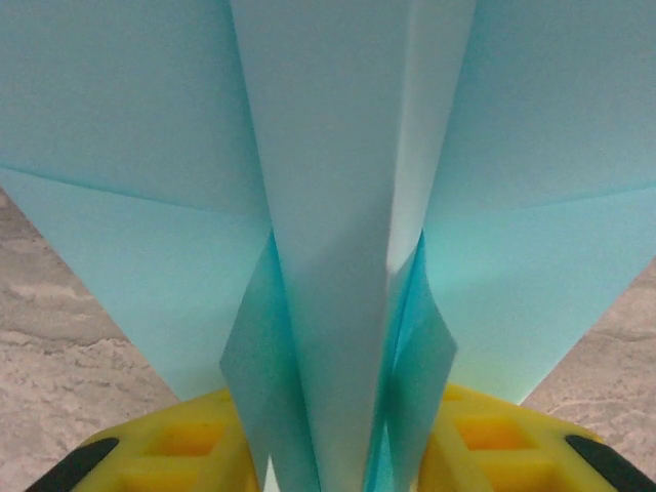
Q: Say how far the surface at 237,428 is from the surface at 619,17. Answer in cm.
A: It's about 9.4 centimeters.
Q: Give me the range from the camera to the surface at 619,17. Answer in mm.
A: Depth: 67 millimeters.
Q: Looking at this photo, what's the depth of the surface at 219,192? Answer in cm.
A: Roughly 7.7 centimeters.
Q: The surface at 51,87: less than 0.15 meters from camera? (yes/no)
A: yes
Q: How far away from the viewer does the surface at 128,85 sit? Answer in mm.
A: Roughly 73 millimeters from the viewpoint.
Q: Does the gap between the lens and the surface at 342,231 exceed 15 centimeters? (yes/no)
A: no
